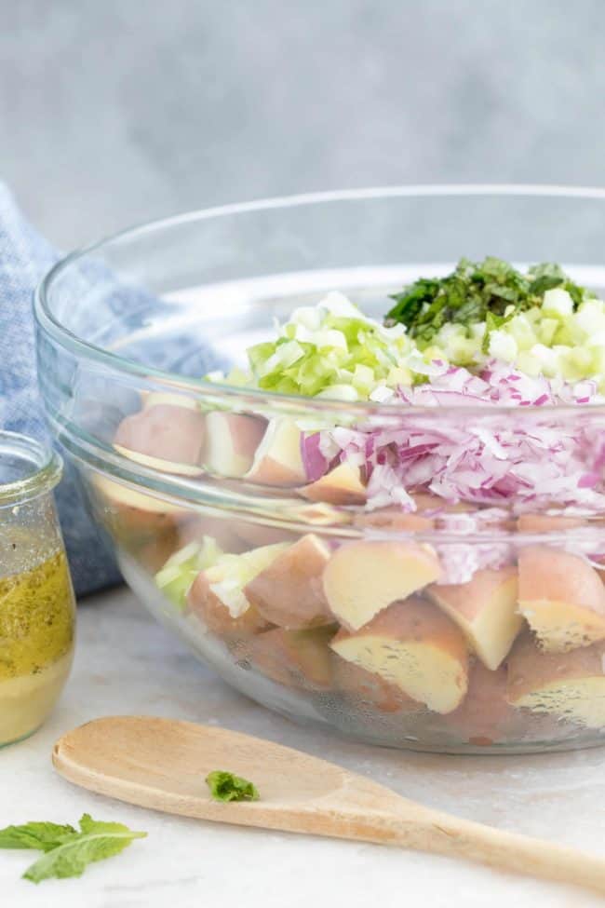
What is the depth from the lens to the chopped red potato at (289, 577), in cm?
95.0
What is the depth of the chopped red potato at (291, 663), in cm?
97.3
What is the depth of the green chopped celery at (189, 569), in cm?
99.4
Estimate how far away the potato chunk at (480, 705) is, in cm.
96.1
